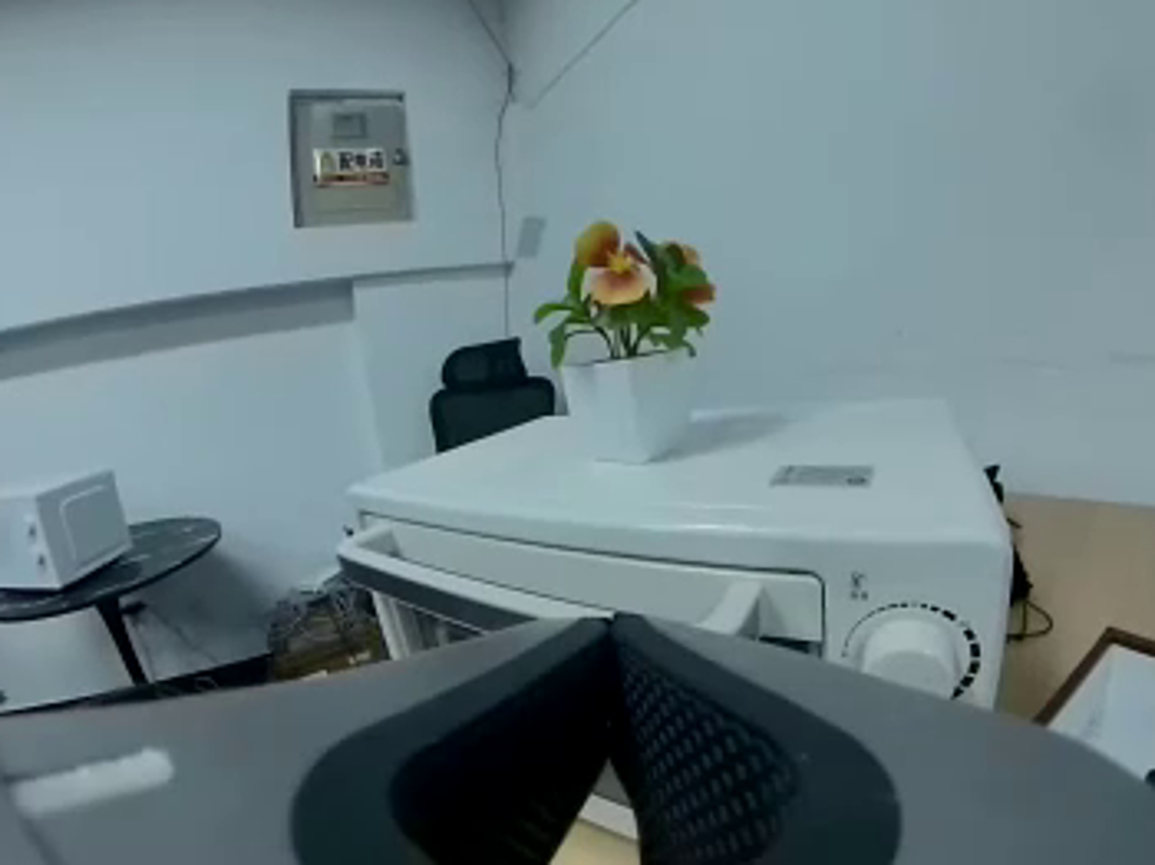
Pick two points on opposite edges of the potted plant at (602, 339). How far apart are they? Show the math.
Actual span ≈ 9.7 cm
Endpoints: (549, 328), (691, 359)
Span in pixels = √((691 − 549)² + (359 − 328)²) = 145 px
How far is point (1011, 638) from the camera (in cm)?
40.0
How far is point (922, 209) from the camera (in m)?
0.81
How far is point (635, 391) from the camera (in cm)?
30.1
